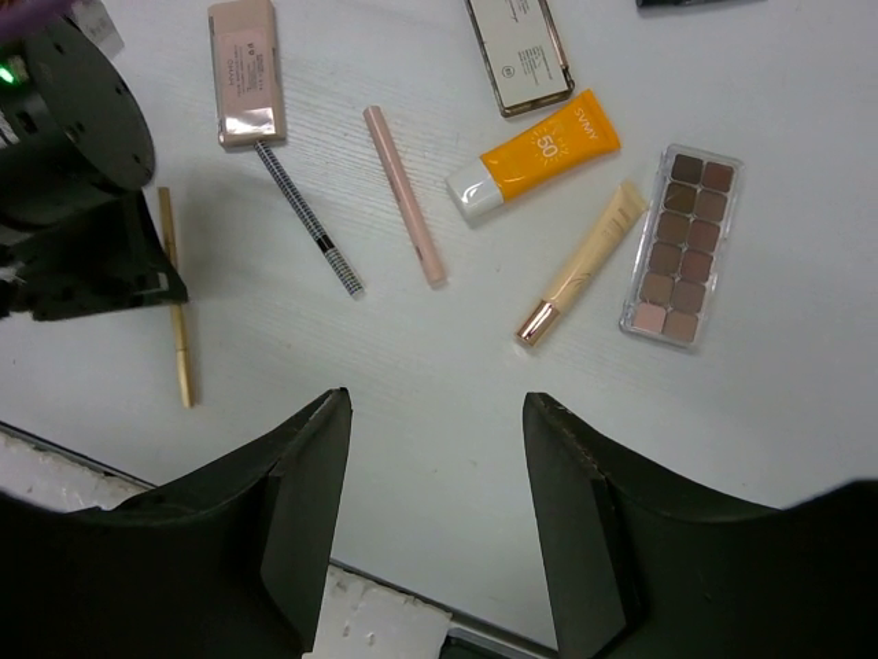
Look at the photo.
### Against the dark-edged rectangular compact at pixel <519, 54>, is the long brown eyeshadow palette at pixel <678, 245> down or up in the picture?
Down.

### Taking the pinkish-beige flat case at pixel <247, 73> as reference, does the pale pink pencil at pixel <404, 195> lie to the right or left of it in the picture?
Right.

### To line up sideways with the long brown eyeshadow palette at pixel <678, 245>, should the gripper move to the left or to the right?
Right.

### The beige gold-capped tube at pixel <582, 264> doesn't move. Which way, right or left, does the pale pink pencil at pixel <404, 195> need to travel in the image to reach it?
Right.

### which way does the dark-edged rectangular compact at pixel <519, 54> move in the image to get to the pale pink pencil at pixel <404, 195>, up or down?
Down.

